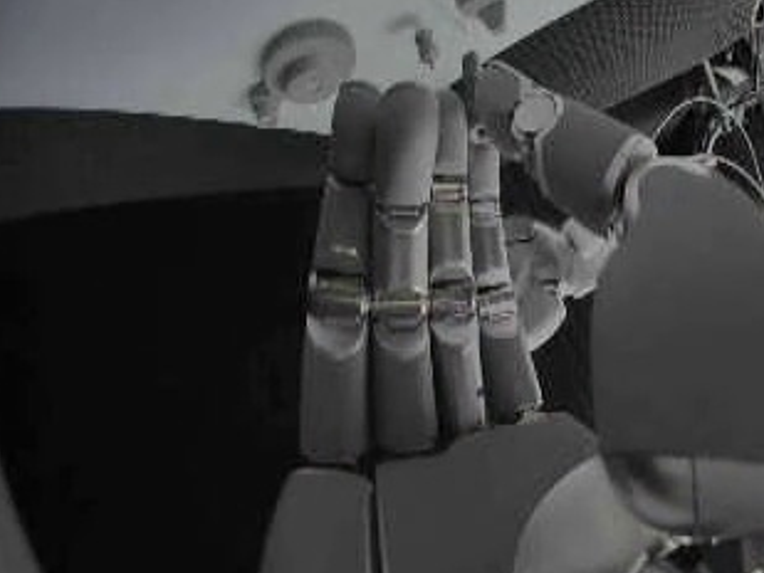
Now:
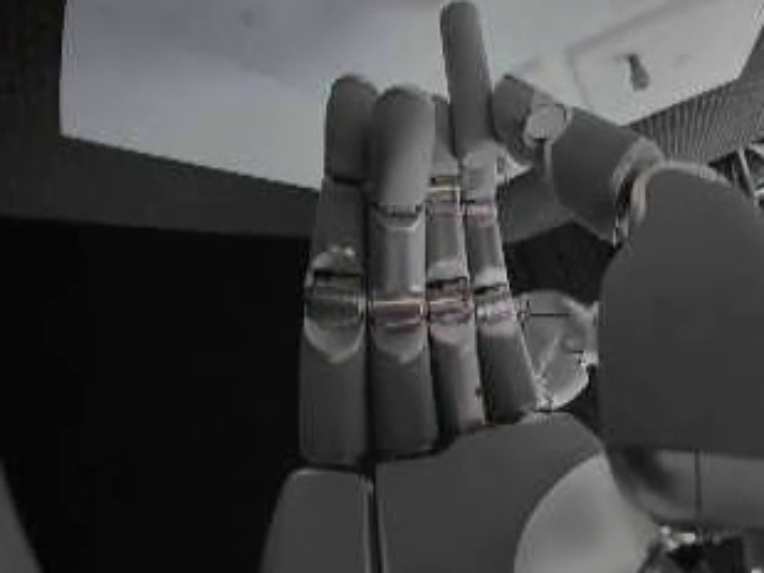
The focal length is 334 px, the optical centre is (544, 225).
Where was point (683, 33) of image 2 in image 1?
out of view
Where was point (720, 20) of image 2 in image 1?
out of view
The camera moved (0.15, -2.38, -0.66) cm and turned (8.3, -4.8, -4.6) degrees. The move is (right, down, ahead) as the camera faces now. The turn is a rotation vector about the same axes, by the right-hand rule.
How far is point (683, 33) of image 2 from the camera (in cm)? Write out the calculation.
Same point in image 1: out of view, so can't triangulate
Depth ≈ 21.0 cm
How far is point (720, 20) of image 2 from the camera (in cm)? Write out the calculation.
Same point in image 1: out of view, so can't triangulate
Depth ≈ 20.6 cm
